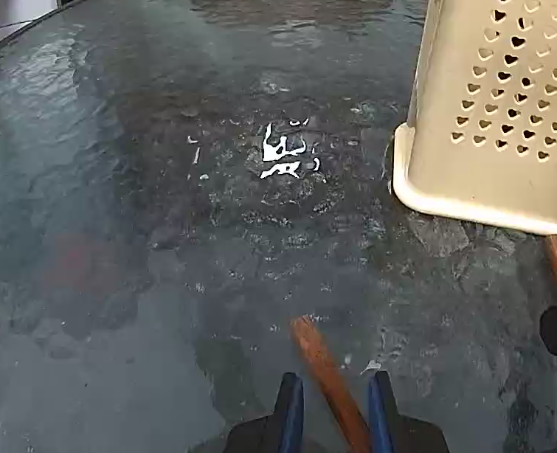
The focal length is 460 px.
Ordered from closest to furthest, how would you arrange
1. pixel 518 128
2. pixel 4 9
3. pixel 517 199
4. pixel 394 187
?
pixel 518 128 → pixel 517 199 → pixel 394 187 → pixel 4 9

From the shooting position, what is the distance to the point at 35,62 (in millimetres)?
288

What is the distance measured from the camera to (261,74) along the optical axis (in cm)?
26.0

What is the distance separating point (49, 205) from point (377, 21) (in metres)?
0.275

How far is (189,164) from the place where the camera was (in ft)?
0.660

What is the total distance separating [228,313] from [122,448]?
56 mm

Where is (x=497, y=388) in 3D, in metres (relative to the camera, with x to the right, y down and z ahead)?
(0.070, 0.052, 0.127)

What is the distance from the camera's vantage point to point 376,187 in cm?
19.1

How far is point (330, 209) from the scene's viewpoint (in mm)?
182

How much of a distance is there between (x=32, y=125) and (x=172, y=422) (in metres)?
0.192

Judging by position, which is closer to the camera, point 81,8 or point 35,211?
point 35,211

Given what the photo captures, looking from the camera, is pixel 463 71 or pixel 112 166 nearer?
pixel 463 71

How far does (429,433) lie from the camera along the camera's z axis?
0.087 m

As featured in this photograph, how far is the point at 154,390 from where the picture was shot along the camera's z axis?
12.9 centimetres

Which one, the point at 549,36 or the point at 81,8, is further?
the point at 81,8

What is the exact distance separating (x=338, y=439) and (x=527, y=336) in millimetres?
79

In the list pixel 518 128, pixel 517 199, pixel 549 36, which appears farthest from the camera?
pixel 517 199

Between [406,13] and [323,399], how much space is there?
33.8cm

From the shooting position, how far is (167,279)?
0.518ft

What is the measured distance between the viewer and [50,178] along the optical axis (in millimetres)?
196

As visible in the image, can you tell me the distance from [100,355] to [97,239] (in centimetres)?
5.2

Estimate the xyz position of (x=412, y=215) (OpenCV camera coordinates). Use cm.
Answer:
(5.5, -0.5, 18.0)

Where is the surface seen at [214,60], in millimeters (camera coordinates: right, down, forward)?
(-42, -105, 273)
